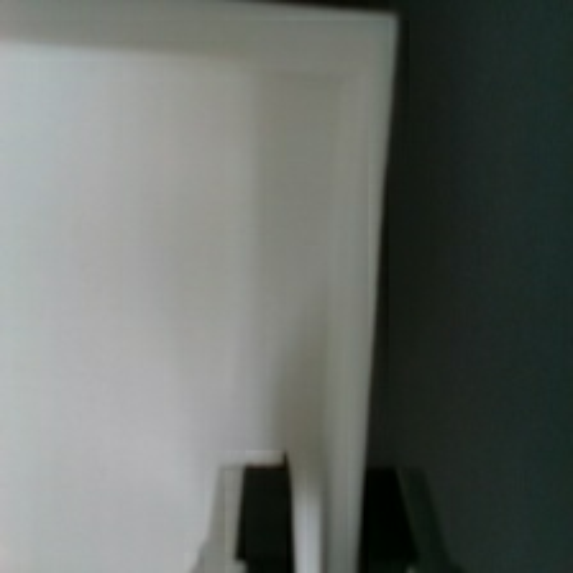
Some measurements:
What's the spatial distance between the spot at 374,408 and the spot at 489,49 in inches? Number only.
3.8
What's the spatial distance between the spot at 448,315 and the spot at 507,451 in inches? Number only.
1.9
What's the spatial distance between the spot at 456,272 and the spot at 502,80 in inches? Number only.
1.9
